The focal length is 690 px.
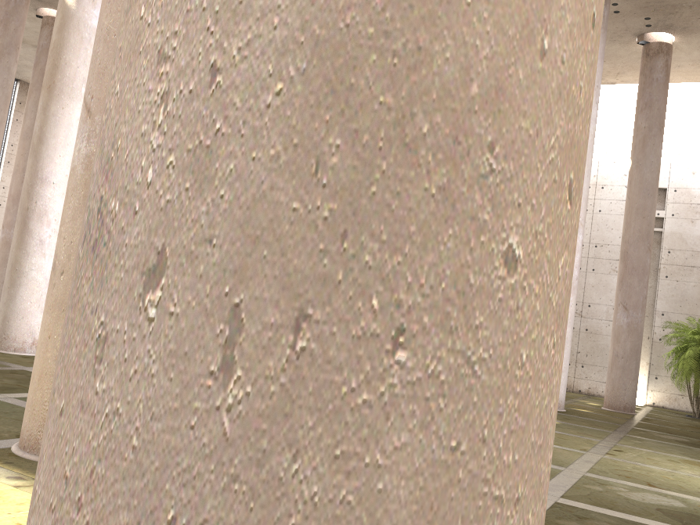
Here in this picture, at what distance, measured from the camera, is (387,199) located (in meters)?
0.80

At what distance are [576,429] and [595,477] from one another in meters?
5.04

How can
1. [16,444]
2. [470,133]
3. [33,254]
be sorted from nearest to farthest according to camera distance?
[470,133], [16,444], [33,254]

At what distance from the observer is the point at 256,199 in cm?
80

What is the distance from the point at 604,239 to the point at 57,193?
1877 centimetres

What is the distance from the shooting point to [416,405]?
80cm

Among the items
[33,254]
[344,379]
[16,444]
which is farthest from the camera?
[33,254]

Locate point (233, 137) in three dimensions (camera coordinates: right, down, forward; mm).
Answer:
(-138, -149, 820)

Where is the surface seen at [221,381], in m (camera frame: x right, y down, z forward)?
(-0.15, 0.13, 0.79)

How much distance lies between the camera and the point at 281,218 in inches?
31.4

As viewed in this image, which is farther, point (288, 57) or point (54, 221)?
point (54, 221)

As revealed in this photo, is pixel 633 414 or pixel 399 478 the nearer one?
pixel 399 478

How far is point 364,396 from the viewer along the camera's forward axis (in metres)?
0.79

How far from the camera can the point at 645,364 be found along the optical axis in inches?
927

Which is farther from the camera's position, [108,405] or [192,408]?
[108,405]

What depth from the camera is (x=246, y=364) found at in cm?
79

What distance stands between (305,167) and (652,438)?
1427 cm

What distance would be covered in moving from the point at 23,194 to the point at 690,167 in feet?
68.4

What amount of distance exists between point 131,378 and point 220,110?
34cm

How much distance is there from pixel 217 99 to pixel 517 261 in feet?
1.38

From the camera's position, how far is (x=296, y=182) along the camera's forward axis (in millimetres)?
799

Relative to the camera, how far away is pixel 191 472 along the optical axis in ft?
2.57

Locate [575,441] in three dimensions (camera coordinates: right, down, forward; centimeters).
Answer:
(358, 285, 1118)
